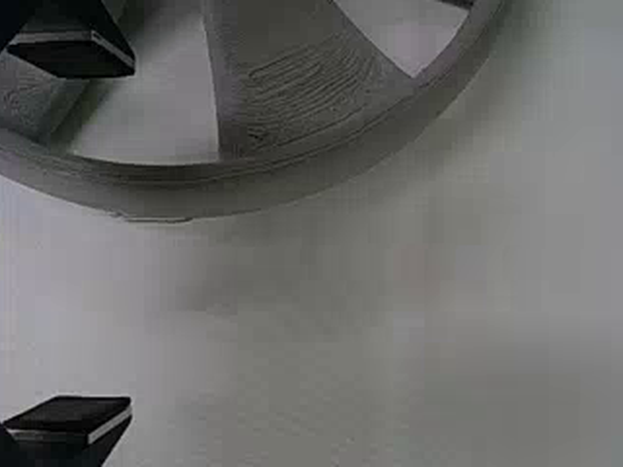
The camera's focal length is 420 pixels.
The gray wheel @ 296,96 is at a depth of 19.5 cm.
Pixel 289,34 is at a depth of 19.9 cm.
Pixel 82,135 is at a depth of 20.1 cm.
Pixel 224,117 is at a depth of 19.7 cm.
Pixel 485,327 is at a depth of 18.9 cm.
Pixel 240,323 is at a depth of 19.2 cm.
